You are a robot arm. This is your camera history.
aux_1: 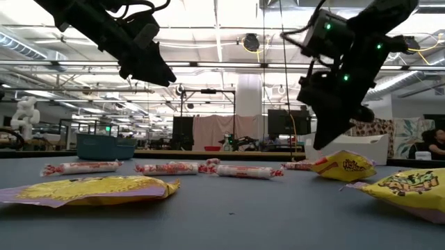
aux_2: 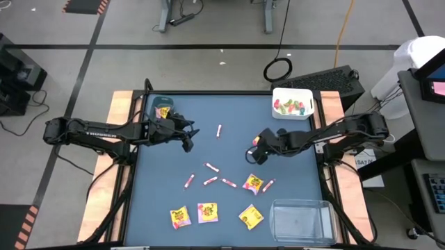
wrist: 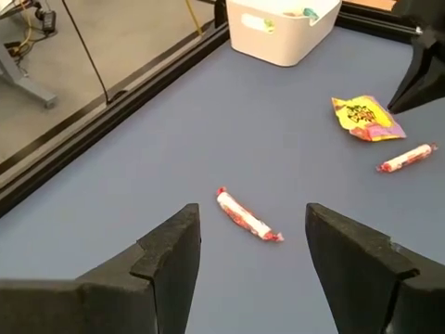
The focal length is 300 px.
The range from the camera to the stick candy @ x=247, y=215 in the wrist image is 11.4 inches.
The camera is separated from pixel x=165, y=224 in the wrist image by 3.4 inches.
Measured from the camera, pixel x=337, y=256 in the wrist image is 3.2 inches away.
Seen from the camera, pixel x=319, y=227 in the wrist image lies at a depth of 3.6 inches.
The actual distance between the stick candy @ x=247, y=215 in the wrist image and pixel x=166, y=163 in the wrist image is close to 4.7 inches.
